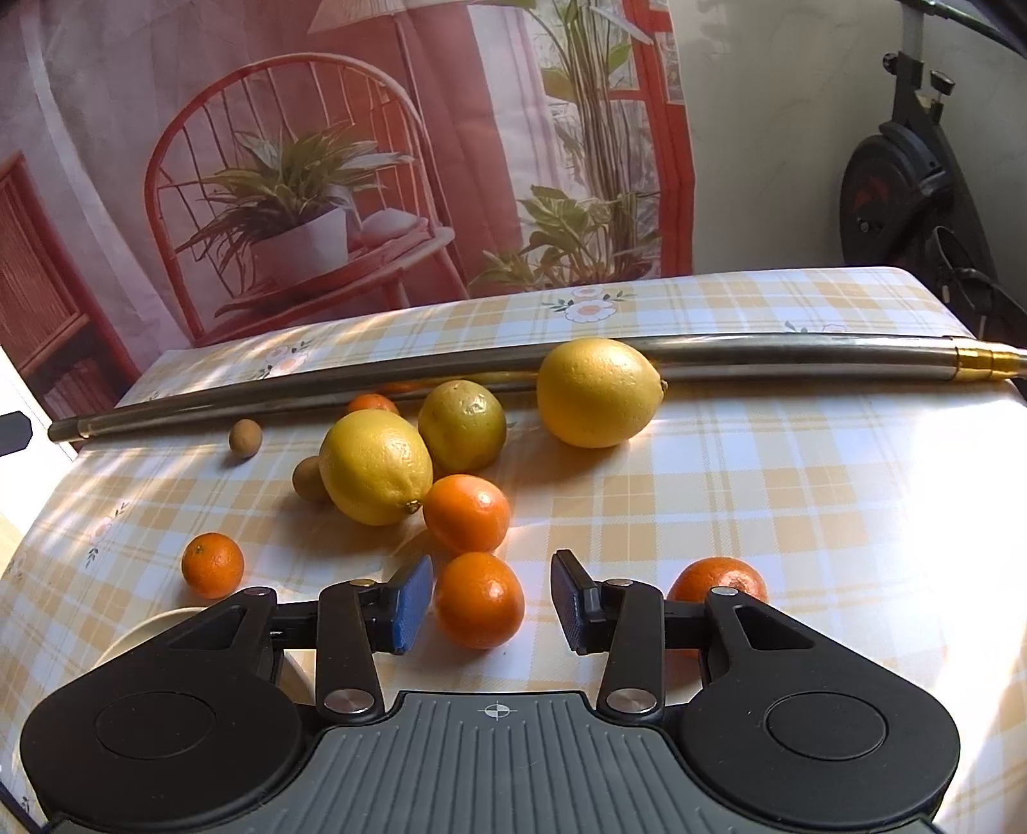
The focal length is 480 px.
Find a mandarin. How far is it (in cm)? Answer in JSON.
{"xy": [479, 600], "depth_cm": 17.2}
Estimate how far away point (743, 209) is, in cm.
104.6
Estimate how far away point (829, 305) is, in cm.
29.4
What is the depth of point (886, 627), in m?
0.138
